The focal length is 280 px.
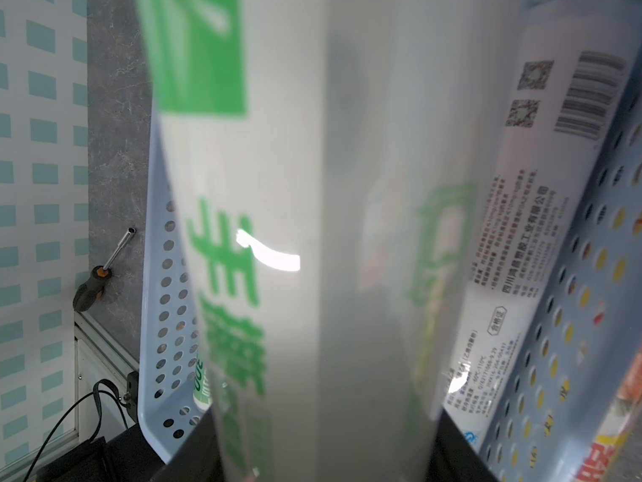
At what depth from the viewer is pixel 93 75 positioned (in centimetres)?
40.0

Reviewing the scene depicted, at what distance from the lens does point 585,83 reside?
4.14 inches

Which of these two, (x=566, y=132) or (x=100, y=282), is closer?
(x=566, y=132)

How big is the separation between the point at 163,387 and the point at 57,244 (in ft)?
1.293

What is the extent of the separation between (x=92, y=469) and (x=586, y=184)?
449 millimetres

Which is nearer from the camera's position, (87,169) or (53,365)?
(87,169)

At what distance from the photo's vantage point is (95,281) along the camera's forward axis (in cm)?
41.6

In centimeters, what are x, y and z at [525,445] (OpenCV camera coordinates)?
(8.3, 7.7, 11.6)

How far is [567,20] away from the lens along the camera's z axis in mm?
106

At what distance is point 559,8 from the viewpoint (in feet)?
0.353

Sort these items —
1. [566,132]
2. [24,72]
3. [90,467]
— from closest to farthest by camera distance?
[566,132]
[90,467]
[24,72]

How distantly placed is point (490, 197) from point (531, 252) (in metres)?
0.027

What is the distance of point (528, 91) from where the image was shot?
0.114 meters

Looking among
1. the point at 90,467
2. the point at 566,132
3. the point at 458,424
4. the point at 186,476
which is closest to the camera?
the point at 186,476

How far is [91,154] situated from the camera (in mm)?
433

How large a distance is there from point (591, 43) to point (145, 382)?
33.7 cm

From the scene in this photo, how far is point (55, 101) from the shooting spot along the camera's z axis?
431 millimetres

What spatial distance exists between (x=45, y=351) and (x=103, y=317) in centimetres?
15.3

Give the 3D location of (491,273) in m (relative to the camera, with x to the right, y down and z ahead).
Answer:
(0.077, 0.014, 0.128)

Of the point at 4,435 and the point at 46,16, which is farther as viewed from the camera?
the point at 4,435

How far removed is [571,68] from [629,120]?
2.9 centimetres

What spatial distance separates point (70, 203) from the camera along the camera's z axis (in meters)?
0.481

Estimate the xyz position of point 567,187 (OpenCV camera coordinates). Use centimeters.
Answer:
(10.0, -2.0, 11.4)
